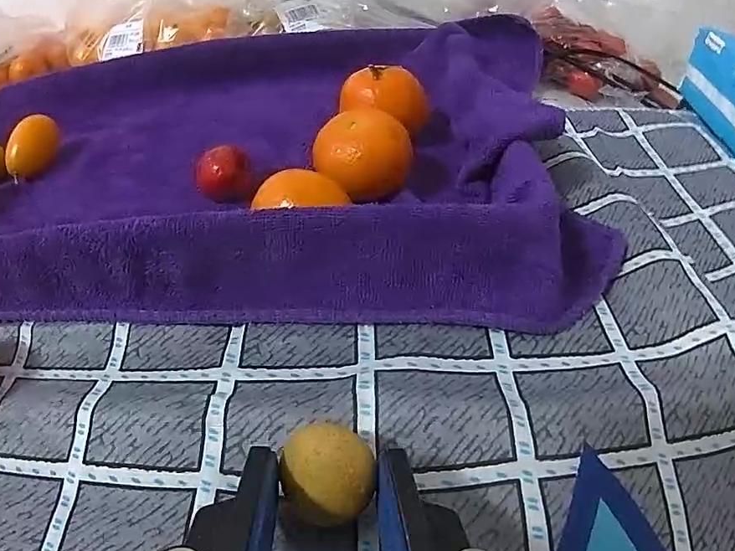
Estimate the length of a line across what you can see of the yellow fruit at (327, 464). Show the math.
Real size ≈ 2.5 cm
Endpoints: (327, 421), (327, 527)
Size in the image = 527 − 421 = 106 px
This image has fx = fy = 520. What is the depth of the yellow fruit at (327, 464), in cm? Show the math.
Distance from the camera = focal length × real size ÷ size in the image = 520 × 2.5 ÷ 106 = 12.3 cm
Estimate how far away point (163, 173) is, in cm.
23.7
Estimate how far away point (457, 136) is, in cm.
22.2
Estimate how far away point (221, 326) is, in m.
0.172
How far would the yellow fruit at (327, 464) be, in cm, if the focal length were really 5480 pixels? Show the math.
Distance from the camera = focal length × real size ÷ size in the image = 5480 × 2.5 ÷ 106 = 129.2 cm
